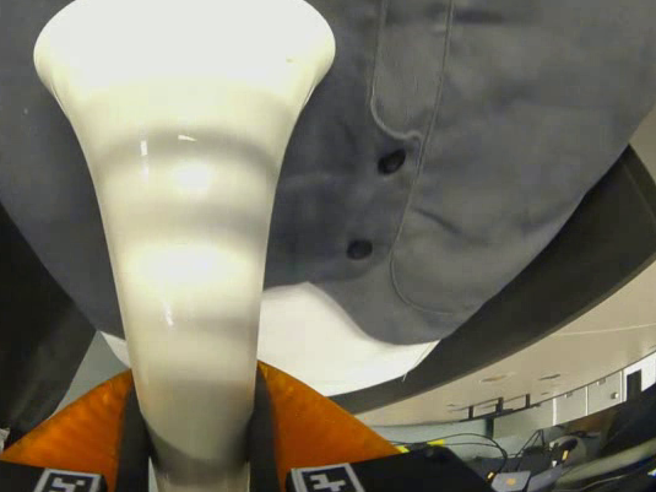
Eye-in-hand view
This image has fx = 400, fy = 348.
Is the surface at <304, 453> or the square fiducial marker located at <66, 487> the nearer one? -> the square fiducial marker located at <66, 487>
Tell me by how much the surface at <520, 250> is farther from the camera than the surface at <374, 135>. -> 3.9 inches
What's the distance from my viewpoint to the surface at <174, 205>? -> 3.8 inches
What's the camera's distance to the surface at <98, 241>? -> 8.4 inches
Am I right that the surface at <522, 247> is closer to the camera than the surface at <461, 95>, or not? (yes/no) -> no
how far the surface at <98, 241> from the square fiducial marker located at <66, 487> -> 7.5 inches
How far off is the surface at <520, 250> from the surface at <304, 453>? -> 9.7 inches
